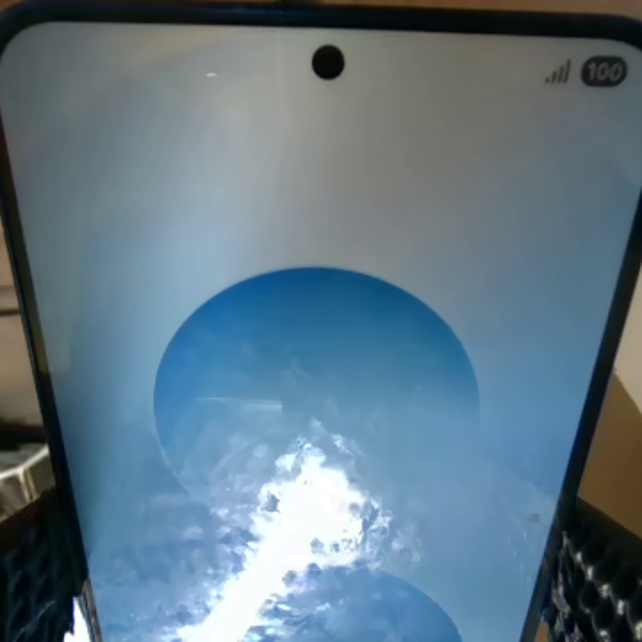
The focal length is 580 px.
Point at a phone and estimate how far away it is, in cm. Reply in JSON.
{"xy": [329, 195], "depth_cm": 6.8}
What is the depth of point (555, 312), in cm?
7.3
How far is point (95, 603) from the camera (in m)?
0.097
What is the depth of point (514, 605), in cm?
9.4
